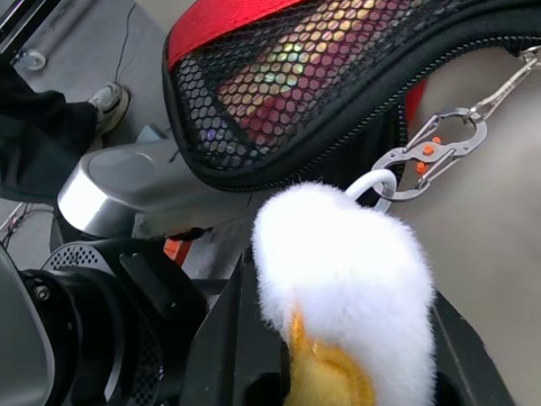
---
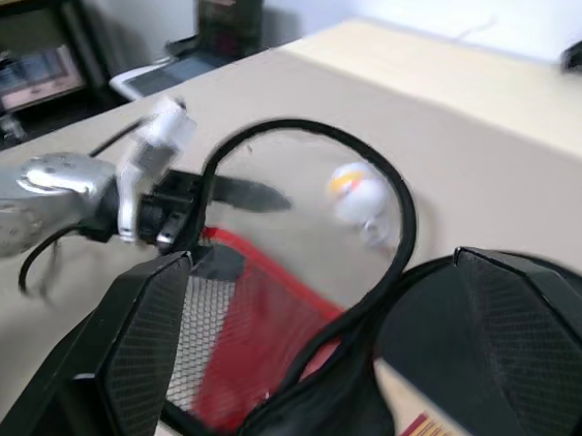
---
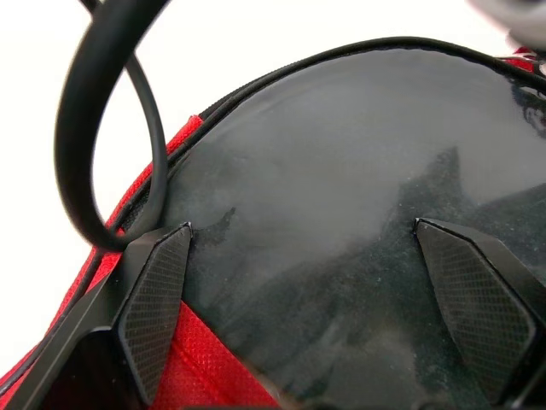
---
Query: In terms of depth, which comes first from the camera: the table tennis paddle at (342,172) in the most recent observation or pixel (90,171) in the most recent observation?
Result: Pixel (90,171) in the most recent observation.
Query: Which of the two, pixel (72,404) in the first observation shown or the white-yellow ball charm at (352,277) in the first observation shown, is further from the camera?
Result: Pixel (72,404) in the first observation shown.
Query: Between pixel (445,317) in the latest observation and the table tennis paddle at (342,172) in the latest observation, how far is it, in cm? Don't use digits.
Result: Five centimetres.
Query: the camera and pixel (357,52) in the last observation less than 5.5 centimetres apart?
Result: No.
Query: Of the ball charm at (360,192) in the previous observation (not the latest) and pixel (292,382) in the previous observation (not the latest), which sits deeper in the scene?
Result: The ball charm at (360,192) in the previous observation (not the latest).
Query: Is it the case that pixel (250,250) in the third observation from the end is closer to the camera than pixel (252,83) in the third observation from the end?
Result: Yes.
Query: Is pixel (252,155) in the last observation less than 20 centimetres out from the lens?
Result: Yes.
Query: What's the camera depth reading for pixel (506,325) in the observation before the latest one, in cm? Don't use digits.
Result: Eight centimetres.
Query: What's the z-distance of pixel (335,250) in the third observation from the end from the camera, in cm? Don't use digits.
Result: Seven centimetres.
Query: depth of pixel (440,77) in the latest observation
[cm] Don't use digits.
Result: Thirteen centimetres.
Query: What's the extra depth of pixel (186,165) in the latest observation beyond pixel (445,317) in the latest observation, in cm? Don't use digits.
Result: Three centimetres.
